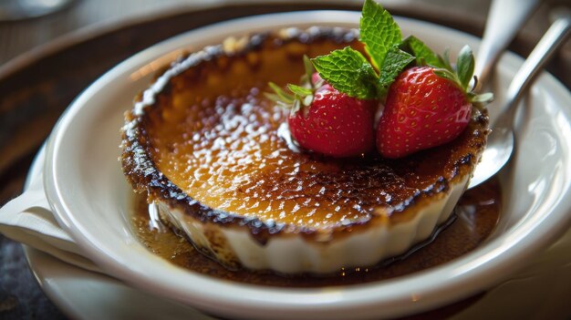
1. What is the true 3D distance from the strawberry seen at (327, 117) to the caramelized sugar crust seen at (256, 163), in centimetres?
Approximately 3.0 centimetres.
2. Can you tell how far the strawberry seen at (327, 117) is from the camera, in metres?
Approximately 0.265 metres.
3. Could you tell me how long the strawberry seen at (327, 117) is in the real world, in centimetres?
Approximately 3.4 centimetres.
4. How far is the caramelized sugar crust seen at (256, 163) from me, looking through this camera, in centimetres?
Approximately 28.3 centimetres.
